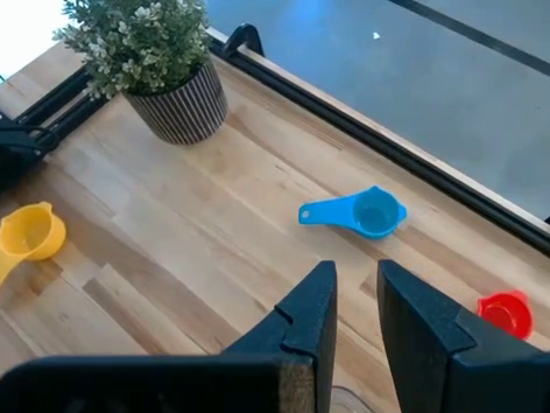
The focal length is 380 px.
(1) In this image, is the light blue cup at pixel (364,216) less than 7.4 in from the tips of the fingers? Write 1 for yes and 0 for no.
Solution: 0
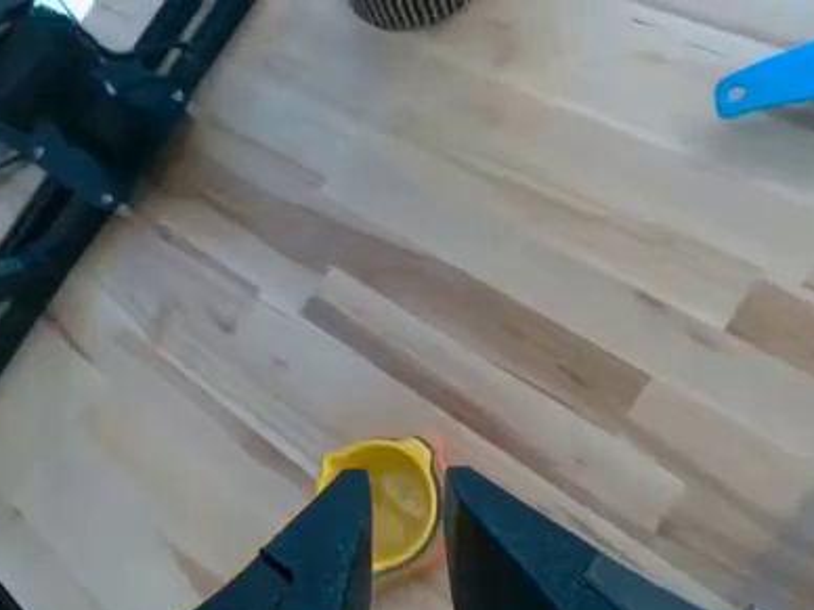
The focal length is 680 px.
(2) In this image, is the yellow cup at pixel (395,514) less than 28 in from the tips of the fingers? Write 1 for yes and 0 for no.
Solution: 1
